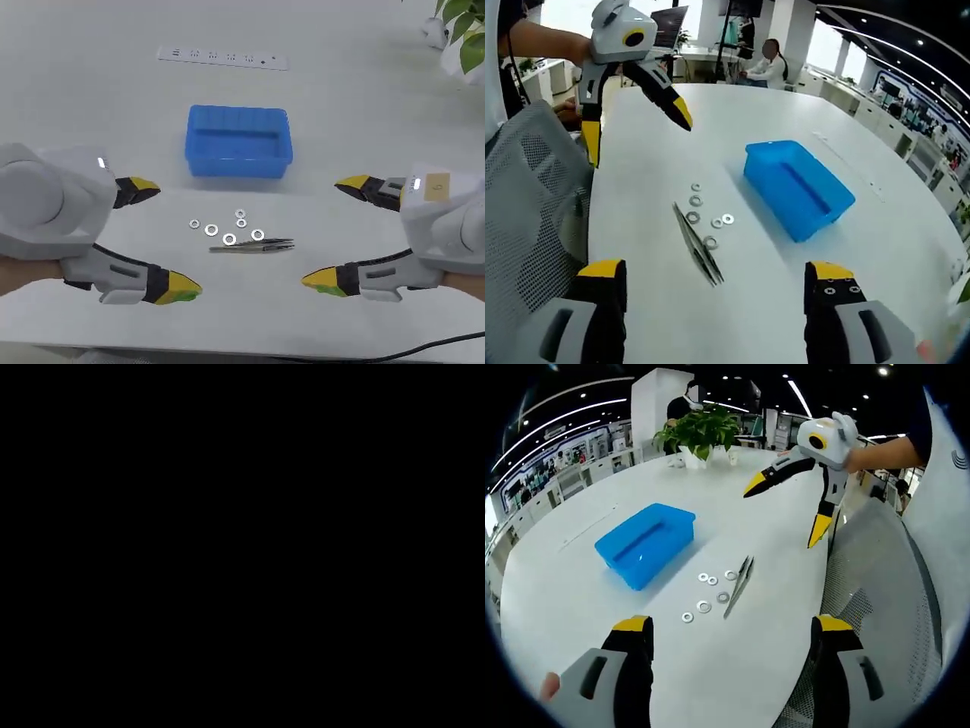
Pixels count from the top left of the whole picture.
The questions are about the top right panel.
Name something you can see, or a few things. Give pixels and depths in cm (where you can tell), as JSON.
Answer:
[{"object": "tweezers", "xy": [700, 243], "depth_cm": 21.9}, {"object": "mesh chair", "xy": [527, 200]}, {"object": "person", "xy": [768, 62], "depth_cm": 203.1}]

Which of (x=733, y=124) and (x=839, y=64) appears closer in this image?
(x=733, y=124)

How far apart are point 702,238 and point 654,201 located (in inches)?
3.37

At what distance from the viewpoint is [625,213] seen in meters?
0.226

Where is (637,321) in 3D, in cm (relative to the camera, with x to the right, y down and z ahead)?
(-8.6, 13.8, 13.5)

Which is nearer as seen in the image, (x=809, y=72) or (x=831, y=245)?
(x=831, y=245)

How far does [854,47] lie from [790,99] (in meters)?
6.049

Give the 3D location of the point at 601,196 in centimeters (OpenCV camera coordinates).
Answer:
(-18.4, 2.3, 23.5)

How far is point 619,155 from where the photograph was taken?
1.015ft

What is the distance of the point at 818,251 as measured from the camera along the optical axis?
237 mm

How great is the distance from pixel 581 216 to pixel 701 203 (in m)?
0.190

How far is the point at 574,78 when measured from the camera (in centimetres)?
278.5

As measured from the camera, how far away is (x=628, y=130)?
376 millimetres

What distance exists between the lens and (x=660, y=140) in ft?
1.193

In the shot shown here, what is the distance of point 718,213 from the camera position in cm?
25.9

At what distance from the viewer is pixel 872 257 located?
0.233 metres

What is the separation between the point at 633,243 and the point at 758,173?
0.666ft

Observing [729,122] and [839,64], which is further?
[839,64]
